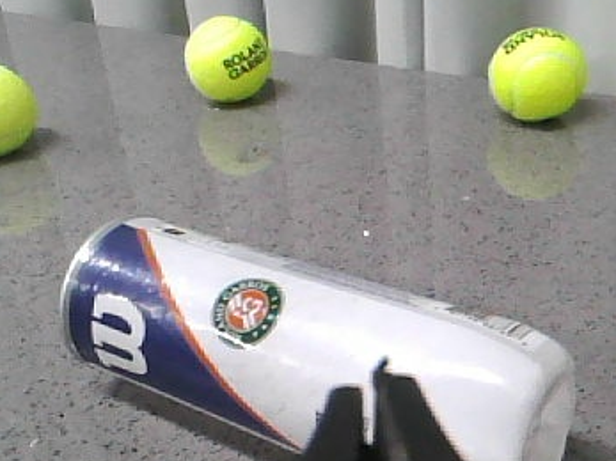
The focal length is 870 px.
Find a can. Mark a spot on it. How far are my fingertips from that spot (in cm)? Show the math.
Where the fingertips would meet: at (380, 446), depth ≈ 11.7 cm
Can: at (240, 332), depth ≈ 32.7 cm
Ahead = object depth - fingertip depth = 32.7 - 11.7 = 21.0 cm
Right of the fingertips ≈ -4.7 cm
Down from the fingertips ≈ 1.5 cm
Total distance = sqrt(ahead^2 + right^2 + down^2) = sqrt(21.0^2 + (-4.7)^2 + 1.5^2) = 21.6 cm
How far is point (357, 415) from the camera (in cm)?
10.2
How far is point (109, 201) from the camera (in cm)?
56.9
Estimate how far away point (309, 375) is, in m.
0.307
